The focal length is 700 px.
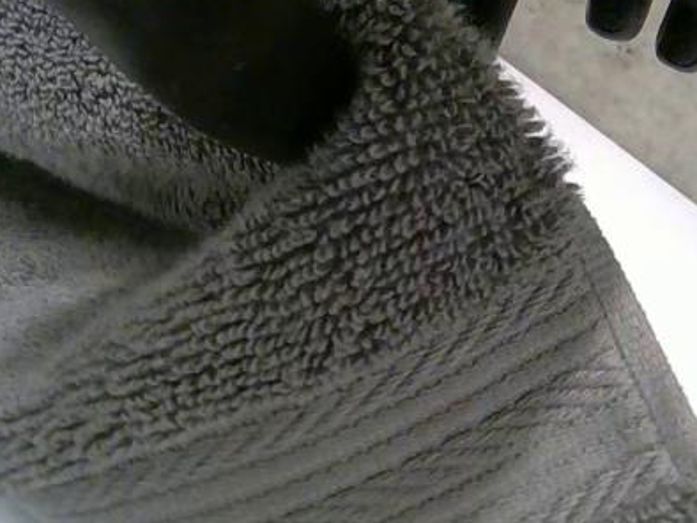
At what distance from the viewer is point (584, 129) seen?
0.648 m

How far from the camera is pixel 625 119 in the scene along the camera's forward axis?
653mm

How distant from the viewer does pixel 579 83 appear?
66.5 cm

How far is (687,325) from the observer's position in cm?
42.2

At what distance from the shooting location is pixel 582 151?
0.608 metres

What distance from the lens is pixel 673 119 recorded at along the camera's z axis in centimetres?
62.9
